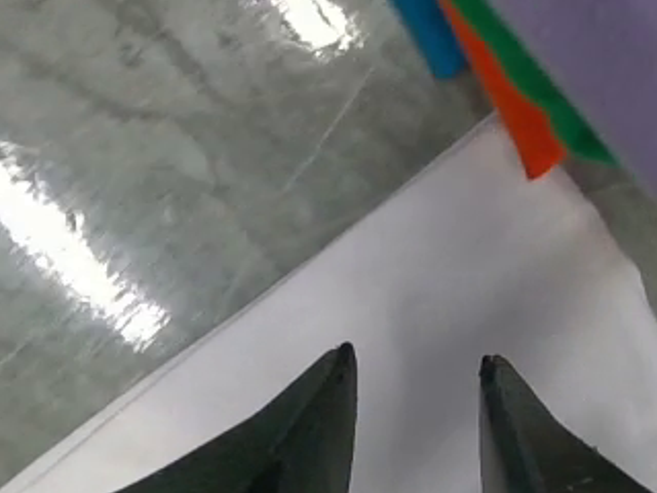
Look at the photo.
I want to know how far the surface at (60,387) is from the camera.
18.7 centimeters, roughly.
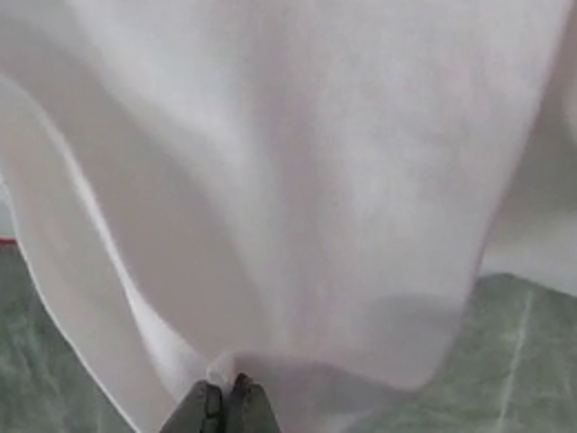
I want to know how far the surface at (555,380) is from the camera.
20.6 centimeters, roughly.
